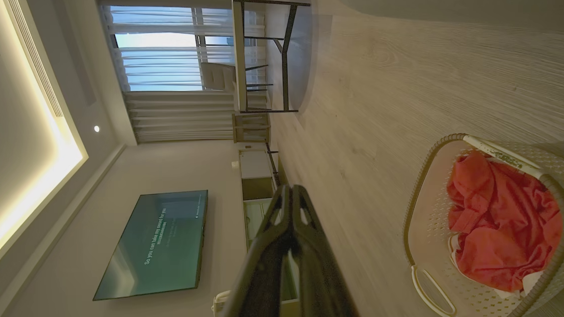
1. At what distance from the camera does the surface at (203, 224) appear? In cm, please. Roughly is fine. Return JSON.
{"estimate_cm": 278}
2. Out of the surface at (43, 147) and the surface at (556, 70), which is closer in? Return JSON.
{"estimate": "surface at (556, 70)"}
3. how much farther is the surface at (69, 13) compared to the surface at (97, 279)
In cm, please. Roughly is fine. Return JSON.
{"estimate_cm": 92}
